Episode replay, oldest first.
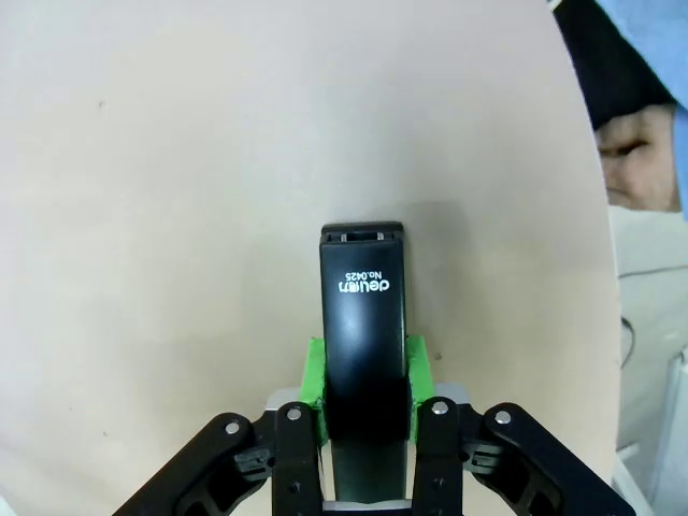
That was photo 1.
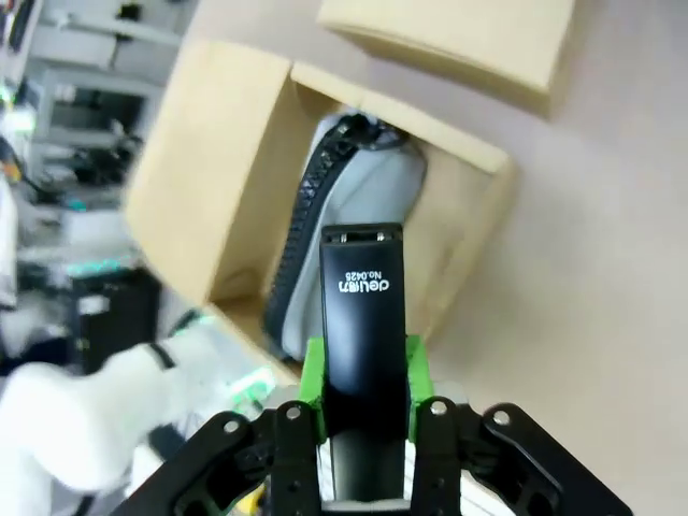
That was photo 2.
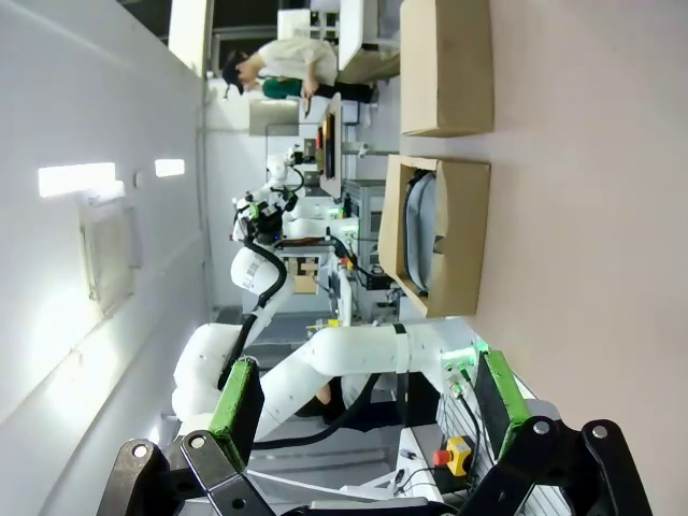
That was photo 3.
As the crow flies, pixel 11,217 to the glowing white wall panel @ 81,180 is 80 centimetres.
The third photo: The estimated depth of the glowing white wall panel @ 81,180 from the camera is 223 centimetres.
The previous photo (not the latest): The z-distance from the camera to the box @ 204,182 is 34 centimetres.
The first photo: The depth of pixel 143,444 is 20 centimetres.
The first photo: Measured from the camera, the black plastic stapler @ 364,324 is 12 centimetres away.
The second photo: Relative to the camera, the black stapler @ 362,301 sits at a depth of 12 centimetres.
